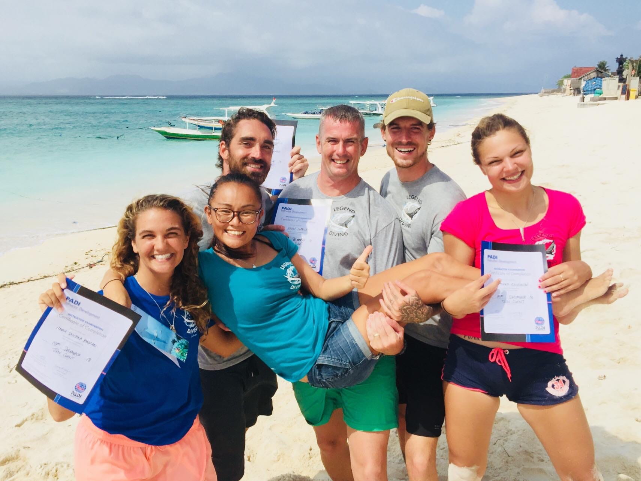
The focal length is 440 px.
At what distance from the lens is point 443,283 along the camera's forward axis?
246 cm

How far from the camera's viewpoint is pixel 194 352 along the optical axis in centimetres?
255

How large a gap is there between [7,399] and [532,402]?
16.6 feet

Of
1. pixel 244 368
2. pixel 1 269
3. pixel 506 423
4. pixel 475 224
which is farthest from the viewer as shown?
pixel 1 269

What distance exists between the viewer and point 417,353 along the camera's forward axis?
2.88 metres

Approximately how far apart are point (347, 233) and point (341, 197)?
29 centimetres

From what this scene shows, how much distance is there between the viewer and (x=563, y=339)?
473cm

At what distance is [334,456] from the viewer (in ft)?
11.1

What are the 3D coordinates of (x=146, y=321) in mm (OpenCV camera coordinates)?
(-922, 428, 2332)

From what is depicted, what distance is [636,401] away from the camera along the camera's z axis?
380cm

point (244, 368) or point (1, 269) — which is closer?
point (244, 368)

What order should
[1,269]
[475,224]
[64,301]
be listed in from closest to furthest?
[64,301]
[475,224]
[1,269]

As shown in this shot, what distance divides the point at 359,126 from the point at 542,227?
138 centimetres

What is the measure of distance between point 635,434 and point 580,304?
2.00 m

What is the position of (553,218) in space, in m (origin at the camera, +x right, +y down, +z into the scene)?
(1.28, -0.12, 2.43)

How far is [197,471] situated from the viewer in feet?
8.18

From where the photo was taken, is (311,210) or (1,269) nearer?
(311,210)

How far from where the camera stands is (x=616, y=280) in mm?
5484

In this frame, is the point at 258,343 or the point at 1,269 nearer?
the point at 258,343

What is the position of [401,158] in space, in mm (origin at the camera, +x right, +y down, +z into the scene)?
(564, -572, 3074)

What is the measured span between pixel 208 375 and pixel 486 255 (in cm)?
196

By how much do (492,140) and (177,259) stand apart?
1900 mm

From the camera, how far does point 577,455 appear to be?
2297 mm
